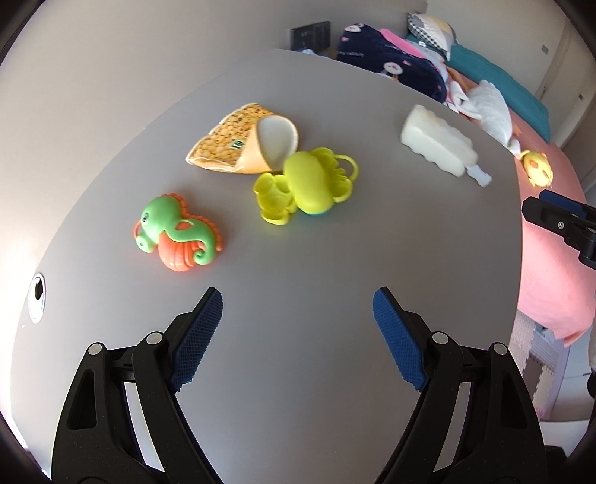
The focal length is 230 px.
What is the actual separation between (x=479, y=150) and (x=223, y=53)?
0.42m

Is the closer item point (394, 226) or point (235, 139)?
point (394, 226)

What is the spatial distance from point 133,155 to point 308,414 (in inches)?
12.49

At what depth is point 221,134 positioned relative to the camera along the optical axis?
202 millimetres

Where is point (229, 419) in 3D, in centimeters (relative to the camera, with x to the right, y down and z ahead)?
(-4.7, 12.3, 11.4)

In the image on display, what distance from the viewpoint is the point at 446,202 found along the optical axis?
193mm

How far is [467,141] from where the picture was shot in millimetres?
178

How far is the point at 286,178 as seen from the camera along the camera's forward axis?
0.17 meters

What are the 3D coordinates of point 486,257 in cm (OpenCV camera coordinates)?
(18.4, 2.0, 16.9)

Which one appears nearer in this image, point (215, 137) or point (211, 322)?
point (211, 322)

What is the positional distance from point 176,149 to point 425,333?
0.27 meters

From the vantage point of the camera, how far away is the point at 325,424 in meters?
0.12

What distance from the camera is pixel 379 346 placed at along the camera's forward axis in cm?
13.9

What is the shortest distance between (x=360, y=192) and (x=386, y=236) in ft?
0.15

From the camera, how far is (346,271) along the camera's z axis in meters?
0.16

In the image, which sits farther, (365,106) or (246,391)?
(365,106)

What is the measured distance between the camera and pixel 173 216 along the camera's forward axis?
0.496ft

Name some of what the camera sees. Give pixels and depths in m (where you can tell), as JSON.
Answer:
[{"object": "yellow-green toy", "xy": [307, 184], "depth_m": 0.160}, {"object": "cone-shaped wrapper", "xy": [242, 143]}]
